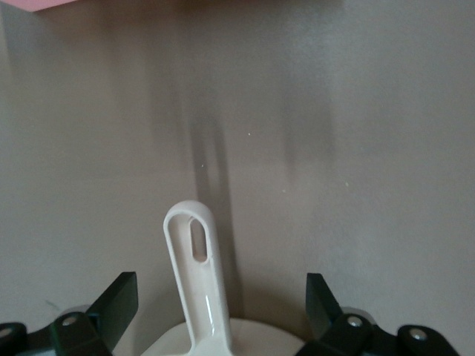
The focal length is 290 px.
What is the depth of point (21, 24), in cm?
29.0
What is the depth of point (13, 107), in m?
0.306
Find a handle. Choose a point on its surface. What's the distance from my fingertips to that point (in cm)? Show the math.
Where the fingertips would meet: pixel (221, 289), depth ≈ 16.4 cm
Handle: pixel (195, 262), depth ≈ 18.5 cm
Forward = object depth - fingertip depth = 18.5 - 16.4 = 2.1 cm
Right of the fingertips ≈ -1.8 cm
Down from the fingertips ≈ -1.0 cm
Distance = √(forward² + right² + down²) = √(2.1² + (-1.8)² + (-1.0)²) = 2.9 cm
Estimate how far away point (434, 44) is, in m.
0.214
